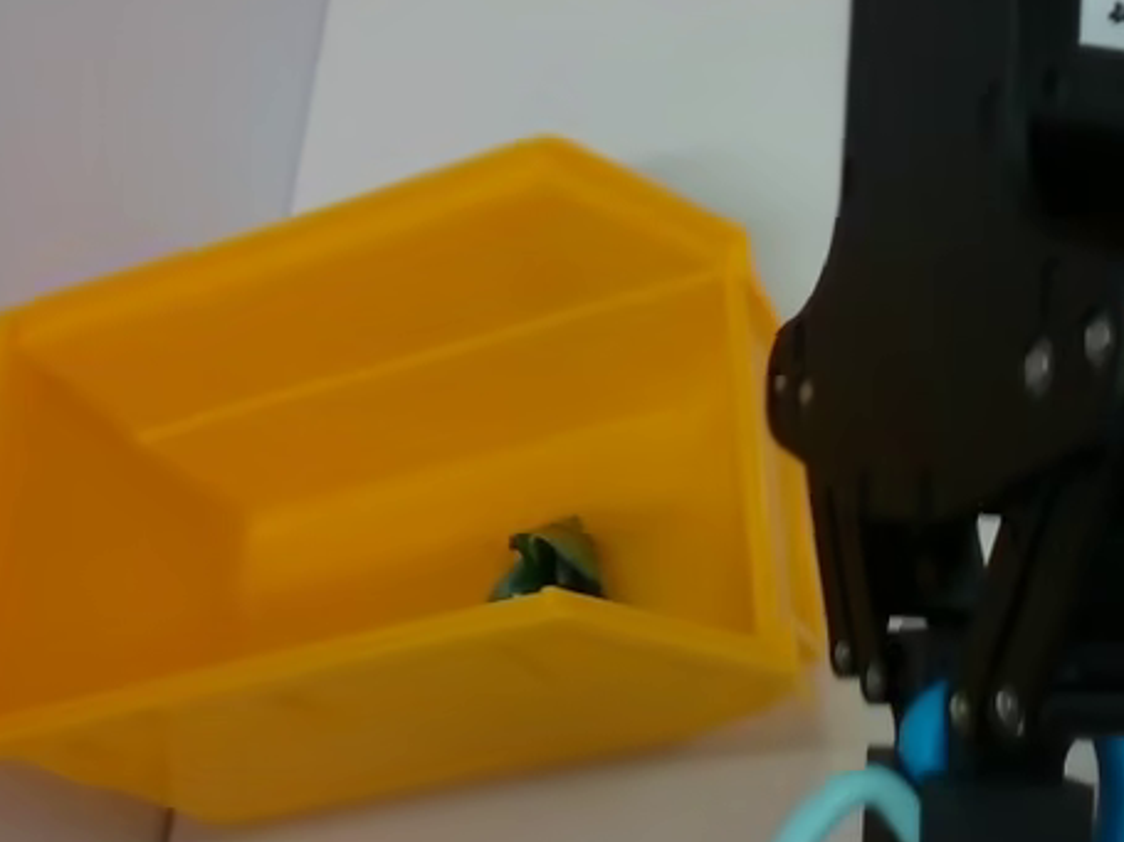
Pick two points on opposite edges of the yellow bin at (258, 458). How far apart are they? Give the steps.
Physical span: about 16.6 cm
Edge pixels: (285, 226), (388, 792)
Span in the image = sqrt((388 - 285)^2 + (792 - 226)^2) = 575 px
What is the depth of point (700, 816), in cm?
42.1
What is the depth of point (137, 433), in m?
0.479
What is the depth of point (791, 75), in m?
0.531
